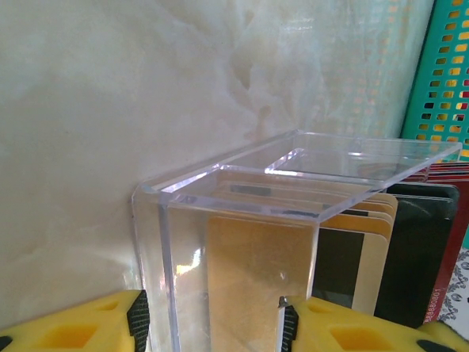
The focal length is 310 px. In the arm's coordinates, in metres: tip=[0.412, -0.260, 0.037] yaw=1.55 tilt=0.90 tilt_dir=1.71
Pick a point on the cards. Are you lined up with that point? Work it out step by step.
Cards: pixel (259, 262)
Where the gripper would land, going straight down: (167, 282)
Gap right in the picture ≈ 0.016 m
Gap up in the picture ≈ 0.010 m
Picture right, in the arm's axes = (cos(yaw), sin(yaw)) = (cos(1.55), sin(1.55)) = (0.021, 1.000)
Picture up, in the arm's axes = (-sin(yaw), cos(yaw)) = (-1.000, 0.021)
Move = gap right × picture right + gap up × picture up = 0.016 × (0.021, 1.000) + 0.010 × (-1.000, 0.021) = (-0.010, 0.016) m
Goal = tip + move = (0.412, -0.260) + (-0.010, 0.016) = (0.402, -0.244) m
Distance to move = √((-0.010)² + 0.016²) = 0.019 m
Lined up (within 0.02 m)? 0.019 < 0.02, so yes
